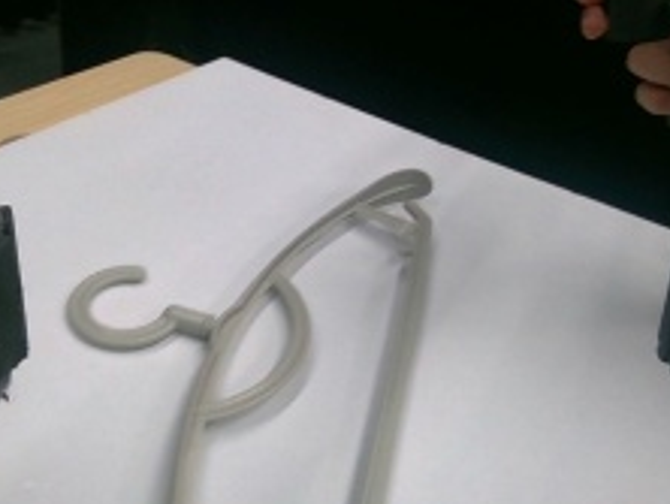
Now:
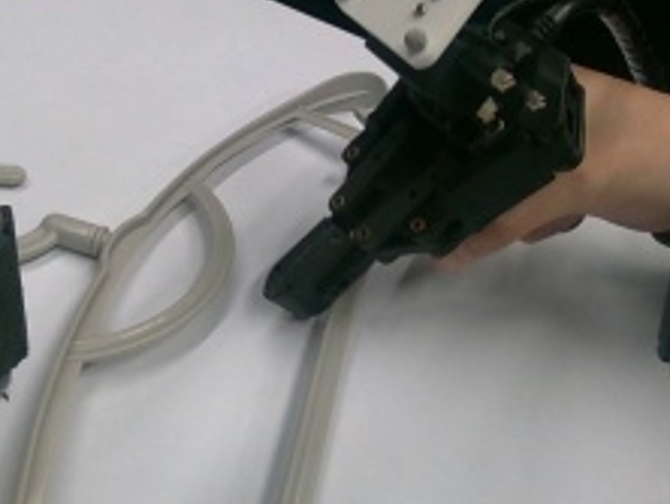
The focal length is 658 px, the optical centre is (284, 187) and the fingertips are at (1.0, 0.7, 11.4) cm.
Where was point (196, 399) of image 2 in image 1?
[290, 449]
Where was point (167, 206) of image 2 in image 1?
[257, 294]
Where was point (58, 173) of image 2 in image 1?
[170, 269]
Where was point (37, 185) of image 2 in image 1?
[155, 280]
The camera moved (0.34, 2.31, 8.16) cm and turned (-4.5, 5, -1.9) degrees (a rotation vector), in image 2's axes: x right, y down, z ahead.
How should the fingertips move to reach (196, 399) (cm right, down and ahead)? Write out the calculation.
Match in image 1: (290, 449)
Lens distortion: small
Corrected for the turn = (290, 449) rotated by (4.5, -5, 1.9) degrees = (225, 391)
Disparity in x = 225 - 196 = 29 px
Pixels from centre = 225 - 284 = -59 px
Depth = (focal length * move right - pixels from centre * move ahead) / disparity = (658 * 0.34 - (-59) * 8.16) / 29 = (223.72 - (-481.44)) / 29 = 705.16 / 29 = 24.3 cm
Right of the camera = (x - centre x) * depth / focal length = (196 - 284) * 24.3 / 658 = -3.2 cm
Down from the camera = (y - centre y) * depth / focal length = (399 - 187) * 24.3 / 658 = 7.8 cm
Offset = (right, down, depth) - fingertips = (-3.2, 7.8, 24.3) - (1.0, 0.7, 11.4) = (-4.2, 7.1, 12.9) cm
Would closing now pinch that exact spot? no
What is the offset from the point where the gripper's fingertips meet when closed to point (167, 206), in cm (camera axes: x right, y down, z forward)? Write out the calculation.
Match in image 1: (257, 294)
Lens distortion: small
Corrected for the turn = (257, 294) rotated by (4.5, -5, 1.9) degrees = (197, 240)
Disparity in y = 240 - 206 = 34 px
Pixels from centre = 240 - 187 = 53 px
Depth = (focal length * move down - pixels from centre * move ahead) / disparity = (658 * 2.31 - 53 * 8.16) / 34 = (1519.98 - 432.48) / 34 = 1087.5 / 34 = 32.0 cm
Right of the camera = (x - centre x) * depth / focal length = (167 - 284) * 32.0 / 658 = -5.7 cm
Down from the camera = (y - centre y) * depth / focal length = (206 - 187) * 32.0 / 658 = 0.9 cm
Offset = (right, down, depth) - fingertips = (-5.7, 0.9, 32.0) - (1.0, 0.7, 11.4) = (-6.7, 0.2, 20.6) cm
Would closing now pinch that exact spot? no
